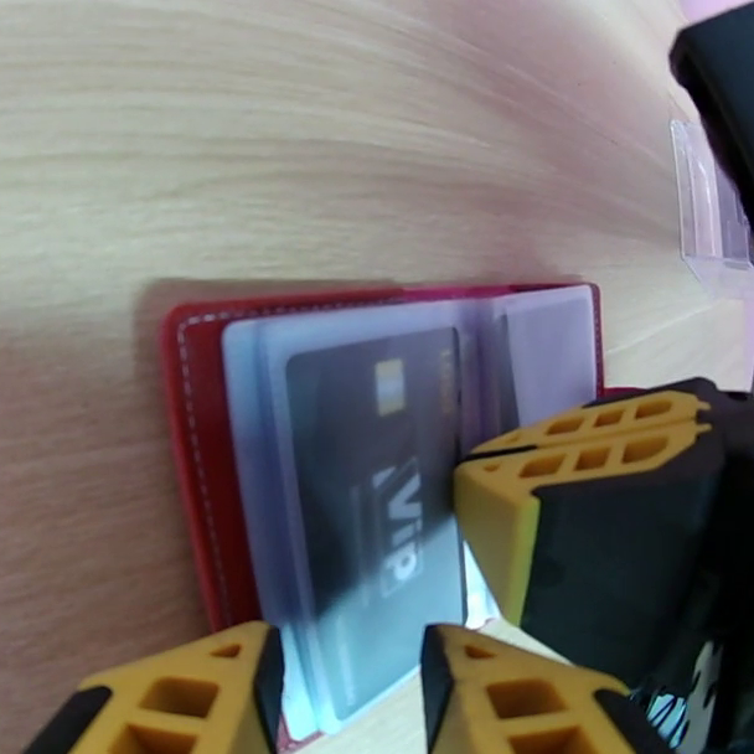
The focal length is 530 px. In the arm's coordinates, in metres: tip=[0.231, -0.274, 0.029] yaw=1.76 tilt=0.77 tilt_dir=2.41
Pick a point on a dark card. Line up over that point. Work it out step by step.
Dark card: pixel (377, 497)
Spot straight below the gripper: (318, 621)
Offset right in the image ≈ 0.016 m
Offset up in the image ≈ 0.024 m
Image right, in the arm's axes = (cos(yaw), sin(yaw)) = (cos(1.76), sin(1.76)) = (-0.188, 0.982)
Image up, in the arm's axes = (-sin(yaw), cos(yaw)) = (-0.982, -0.188)
Move = offset right · image right + offset up · image up = 0.016 · (-0.188, 0.982) + 0.024 · (-0.982, -0.188) = (-0.027, 0.011) m
New position = tip + move = (0.231, -0.274) + (-0.027, 0.011) = (0.204, -0.263) m
Length of the move = √((-0.027)² + 0.011²) = 0.029 m
Lined up before moving (within 0.02 m)? 0.029 ≥ 0.02, so no
